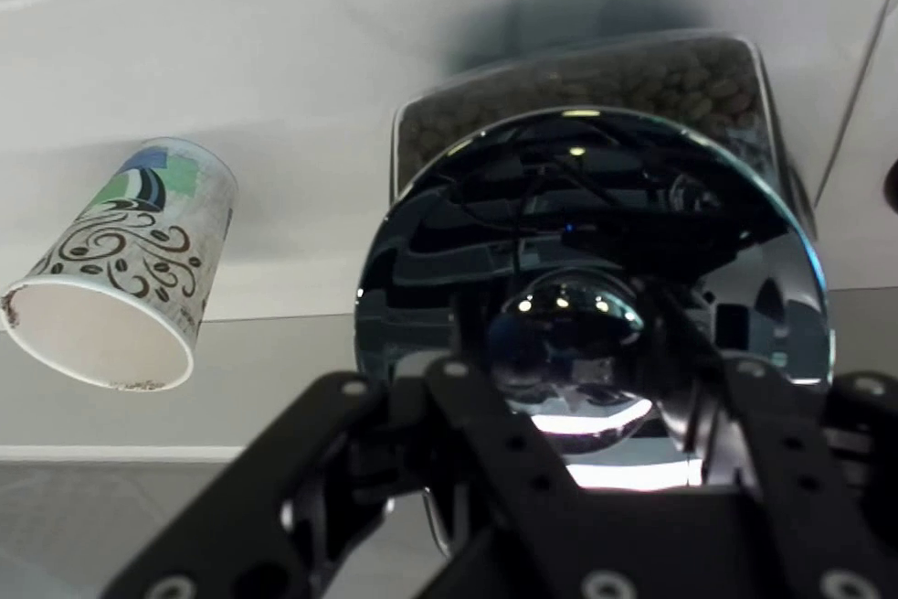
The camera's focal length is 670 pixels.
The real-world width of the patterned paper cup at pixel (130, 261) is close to 77 millimetres.
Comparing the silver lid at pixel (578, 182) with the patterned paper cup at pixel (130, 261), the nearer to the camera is the silver lid.
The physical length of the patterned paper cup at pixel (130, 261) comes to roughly 130 millimetres.
